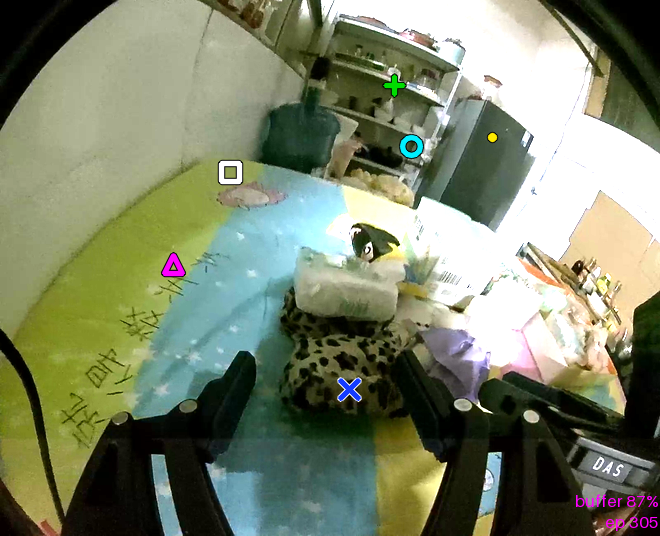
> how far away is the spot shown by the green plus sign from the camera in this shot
Approx. 1.38m
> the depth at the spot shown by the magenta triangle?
Approx. 0.16m
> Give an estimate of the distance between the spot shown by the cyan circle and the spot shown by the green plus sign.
Approx. 0.56m
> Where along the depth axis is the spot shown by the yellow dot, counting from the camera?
Approx. 1.33m
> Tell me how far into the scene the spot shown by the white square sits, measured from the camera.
Approx. 0.32m
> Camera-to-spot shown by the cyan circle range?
Approx. 1.78m
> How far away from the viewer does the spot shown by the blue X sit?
Approx. 0.10m
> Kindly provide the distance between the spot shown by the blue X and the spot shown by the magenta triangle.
Approx. 0.15m
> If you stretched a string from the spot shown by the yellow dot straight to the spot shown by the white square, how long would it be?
Approx. 1.94m
